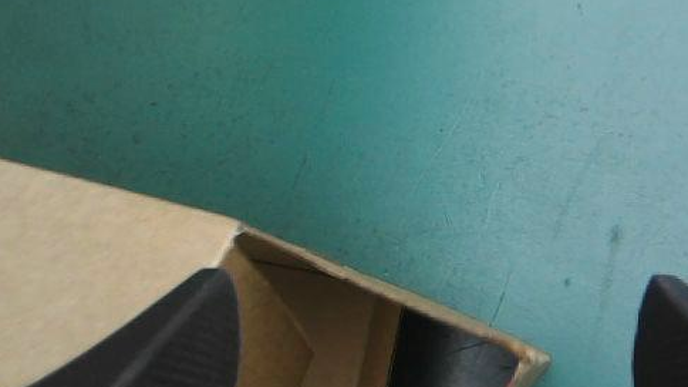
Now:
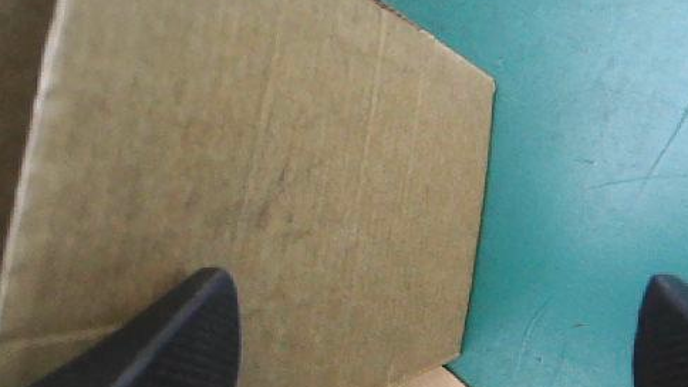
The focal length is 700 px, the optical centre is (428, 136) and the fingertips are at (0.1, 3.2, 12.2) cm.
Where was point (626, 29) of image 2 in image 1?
[462, 249]
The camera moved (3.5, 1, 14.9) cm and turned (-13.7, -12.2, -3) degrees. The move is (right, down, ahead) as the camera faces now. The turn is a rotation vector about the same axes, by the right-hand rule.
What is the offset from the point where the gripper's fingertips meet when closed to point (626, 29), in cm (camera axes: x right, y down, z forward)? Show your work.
In image 1: (462, 249)
Lens distortion: small
Corrected for the turn = (462, 249) rotated by (13.7, 12.2, 3) degrees = (613, 87)
Disparity in y = 87 - 29 = 58 px
Pixels from centre = 87 - 136 = -49 px
Depth = (focal length * move down - pixels from centre * move ahead) / disparity = (700 * 1 - (-49) * 14.9) / 58 = (700 - (-730.1)) / 58 = 1430.1 / 58 = 24.7 cm
Right of the camera = (x - centre x) * depth / focal length = (626 - 428) * 24.7 / 700 = 7.0 cm
Down from the camera = (y - centre y) * depth / focal length = (29 - 136) * 24.7 / 700 = -3.8 cm
Offset = (right, down, depth) - fingertips = (7.0, -3.8, 24.7) - (0.1, 3.2, 12.2) = (6.9, -7.0, 12.5) cm
Between the fingers? no
